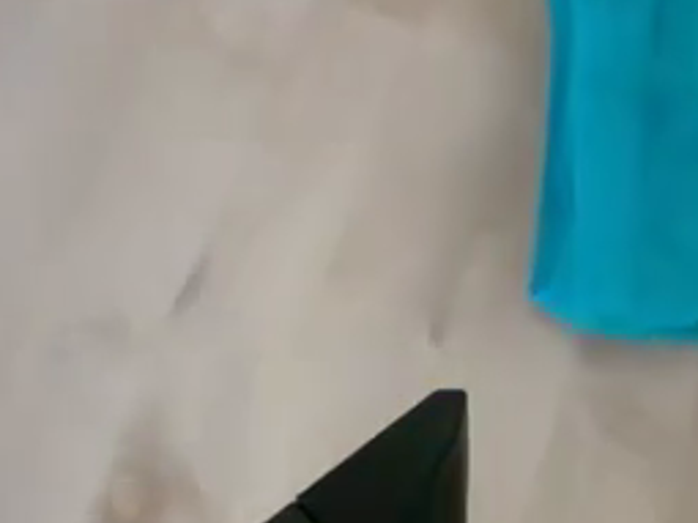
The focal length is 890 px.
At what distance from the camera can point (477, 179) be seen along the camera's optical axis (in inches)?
13.05

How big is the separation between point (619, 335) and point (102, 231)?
190 mm

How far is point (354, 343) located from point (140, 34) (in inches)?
5.81

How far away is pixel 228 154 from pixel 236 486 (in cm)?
12.1

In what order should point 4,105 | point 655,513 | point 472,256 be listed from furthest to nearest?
point 4,105 → point 472,256 → point 655,513

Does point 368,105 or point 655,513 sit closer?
point 655,513

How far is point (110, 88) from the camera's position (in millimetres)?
358

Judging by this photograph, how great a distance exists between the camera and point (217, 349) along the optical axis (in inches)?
12.87

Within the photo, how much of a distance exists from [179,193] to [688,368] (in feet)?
0.648

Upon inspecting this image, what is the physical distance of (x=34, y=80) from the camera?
14.25 inches

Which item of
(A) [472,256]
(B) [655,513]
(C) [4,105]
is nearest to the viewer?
(B) [655,513]

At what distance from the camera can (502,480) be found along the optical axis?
0.994 feet

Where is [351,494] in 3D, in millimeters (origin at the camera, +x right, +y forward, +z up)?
(0, 77, -20)

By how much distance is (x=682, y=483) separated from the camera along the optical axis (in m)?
0.295

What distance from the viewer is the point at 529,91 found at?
13.30 inches

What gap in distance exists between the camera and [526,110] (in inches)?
13.23

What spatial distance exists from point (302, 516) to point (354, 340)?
24.8cm

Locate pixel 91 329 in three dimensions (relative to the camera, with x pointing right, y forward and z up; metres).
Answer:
(-0.088, 0.334, -0.024)

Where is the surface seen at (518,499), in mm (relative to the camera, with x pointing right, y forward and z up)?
(59, 301, -83)

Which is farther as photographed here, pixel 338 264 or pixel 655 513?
pixel 338 264

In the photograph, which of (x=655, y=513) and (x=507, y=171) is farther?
(x=507, y=171)

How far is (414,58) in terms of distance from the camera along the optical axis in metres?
0.347

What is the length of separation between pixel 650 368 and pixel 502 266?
0.065m
